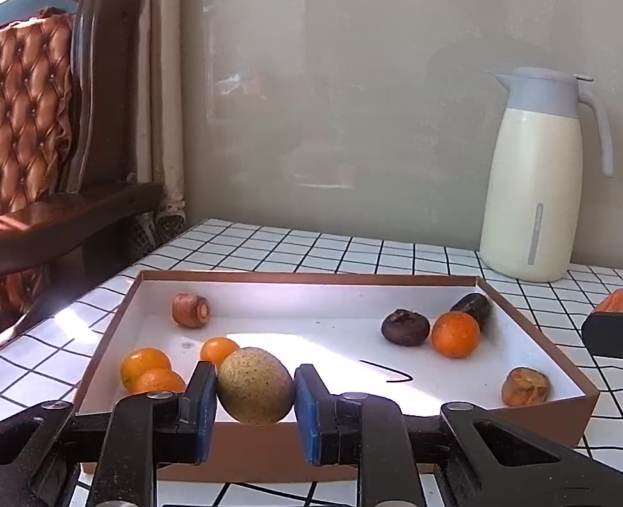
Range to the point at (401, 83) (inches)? Looks like 27 in.
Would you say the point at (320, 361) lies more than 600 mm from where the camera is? No
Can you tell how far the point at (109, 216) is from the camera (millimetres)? Maybe 591 mm.
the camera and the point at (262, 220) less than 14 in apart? No
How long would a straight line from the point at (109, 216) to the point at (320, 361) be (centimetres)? Roughly 37 cm.
